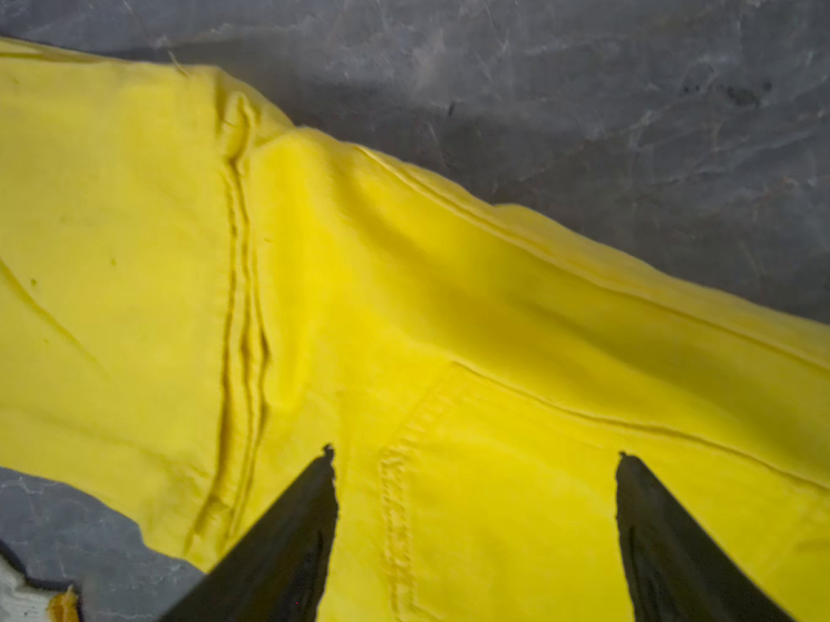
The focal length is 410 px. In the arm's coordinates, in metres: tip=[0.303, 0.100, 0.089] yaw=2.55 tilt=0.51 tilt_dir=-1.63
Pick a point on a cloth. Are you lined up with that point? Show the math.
Cloth: at (187, 292)
Going straight down, the gripper lands at: (516, 389)
Error right in the image ~ -0.165 m
Error up in the image ~ 0.028 m
Image right, in the arm's axes = (cos(yaw), sin(yaw)) = (cos(2.55), sin(2.55)) = (-0.830, 0.558)
Image up, in the arm's axes = (-sin(yaw), cos(yaw)) = (-0.558, -0.830)
Move = error right * image right + error up * image up = -0.165 * (-0.830, 0.558) + 0.028 * (-0.558, -0.830) = (0.121, -0.115) m
New position = tip + move = (0.303, 0.100) + (0.121, -0.115) = (0.424, -0.015) m
Length of the move = sqrt(0.121**2 + (-0.115)**2) = 0.167 m
Lined up (within 0.02 m)? 0.167 >= 0.02, so no
